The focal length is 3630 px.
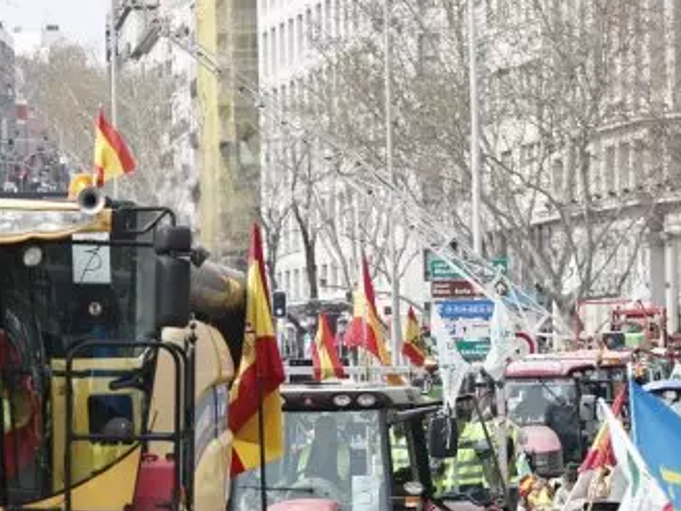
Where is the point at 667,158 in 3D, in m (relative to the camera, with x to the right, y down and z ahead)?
(6.57, -1.95, 73.35)

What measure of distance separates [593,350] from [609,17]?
2212cm

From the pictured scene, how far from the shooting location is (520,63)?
72706 millimetres

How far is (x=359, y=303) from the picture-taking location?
47.2 metres

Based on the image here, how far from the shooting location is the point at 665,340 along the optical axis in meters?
46.5

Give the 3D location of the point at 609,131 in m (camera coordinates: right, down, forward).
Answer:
(5.33, -2.46, 72.19)

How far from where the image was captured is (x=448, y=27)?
245 ft

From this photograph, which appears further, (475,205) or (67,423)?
(475,205)

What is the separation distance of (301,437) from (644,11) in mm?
47813

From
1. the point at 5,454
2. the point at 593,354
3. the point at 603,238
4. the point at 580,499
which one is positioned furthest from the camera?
the point at 603,238

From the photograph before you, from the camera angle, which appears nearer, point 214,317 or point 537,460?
point 214,317

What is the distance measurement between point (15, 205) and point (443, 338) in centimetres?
2660

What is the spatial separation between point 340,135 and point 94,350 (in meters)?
64.4

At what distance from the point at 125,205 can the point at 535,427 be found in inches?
1076

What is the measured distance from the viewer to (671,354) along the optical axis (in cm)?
4414

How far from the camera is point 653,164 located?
74782 mm

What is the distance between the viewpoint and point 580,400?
4212 cm

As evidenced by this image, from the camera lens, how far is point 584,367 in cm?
4159

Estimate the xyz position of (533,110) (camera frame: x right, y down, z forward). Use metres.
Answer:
(3.83, -2.89, 72.57)

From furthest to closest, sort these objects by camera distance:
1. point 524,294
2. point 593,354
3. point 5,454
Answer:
1. point 524,294
2. point 593,354
3. point 5,454

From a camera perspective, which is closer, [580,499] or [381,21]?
[580,499]

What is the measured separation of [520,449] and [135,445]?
2577 cm

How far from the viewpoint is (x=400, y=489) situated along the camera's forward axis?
75.5 ft
